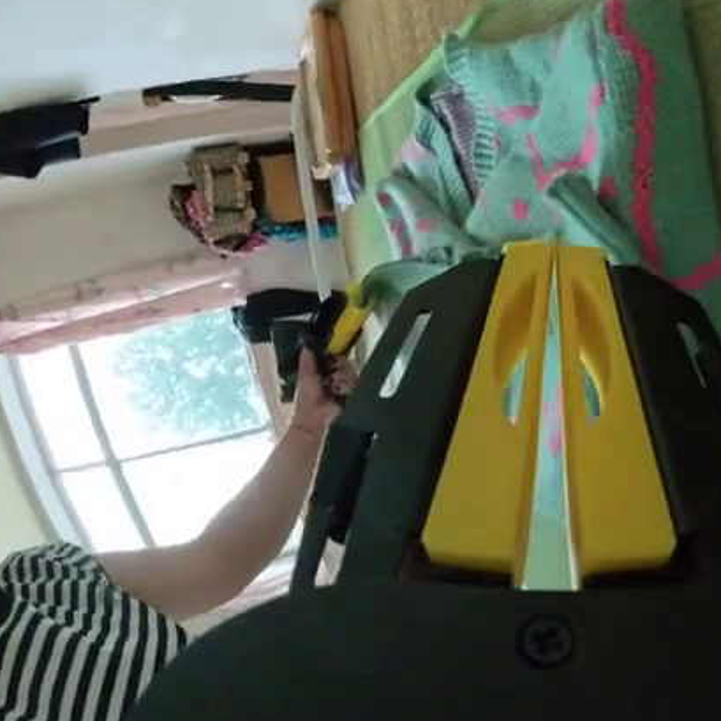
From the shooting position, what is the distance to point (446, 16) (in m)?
0.436

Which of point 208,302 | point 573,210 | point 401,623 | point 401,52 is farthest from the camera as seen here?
point 208,302

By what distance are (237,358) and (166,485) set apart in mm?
1356

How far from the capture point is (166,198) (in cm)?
337.8

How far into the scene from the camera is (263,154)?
9.254 feet

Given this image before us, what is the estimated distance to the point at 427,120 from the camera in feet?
1.680

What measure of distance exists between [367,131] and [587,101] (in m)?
0.753

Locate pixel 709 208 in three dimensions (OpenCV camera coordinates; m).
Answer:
(0.156, -0.067, 0.178)

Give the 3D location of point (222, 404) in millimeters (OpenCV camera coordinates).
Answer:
(-1139, 373, 4180)

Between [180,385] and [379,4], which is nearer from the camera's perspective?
[379,4]

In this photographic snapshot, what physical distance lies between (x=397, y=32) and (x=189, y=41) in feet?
2.368

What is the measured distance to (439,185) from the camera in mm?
543

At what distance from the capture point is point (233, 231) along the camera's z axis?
2752 millimetres

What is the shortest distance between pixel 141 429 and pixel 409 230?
408.1 centimetres

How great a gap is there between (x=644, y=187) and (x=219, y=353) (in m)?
4.025

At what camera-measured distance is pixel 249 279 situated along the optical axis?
3598 millimetres

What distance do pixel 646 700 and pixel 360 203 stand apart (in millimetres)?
1123

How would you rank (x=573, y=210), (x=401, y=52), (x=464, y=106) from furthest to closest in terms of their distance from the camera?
(x=401, y=52) → (x=464, y=106) → (x=573, y=210)

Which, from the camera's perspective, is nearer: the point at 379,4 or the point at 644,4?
the point at 644,4

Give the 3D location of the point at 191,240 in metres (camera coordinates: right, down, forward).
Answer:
(-1.241, -0.786, 3.508)

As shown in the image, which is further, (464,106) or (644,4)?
(464,106)

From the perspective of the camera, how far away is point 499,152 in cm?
38.2

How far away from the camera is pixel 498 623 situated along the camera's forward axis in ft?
0.170
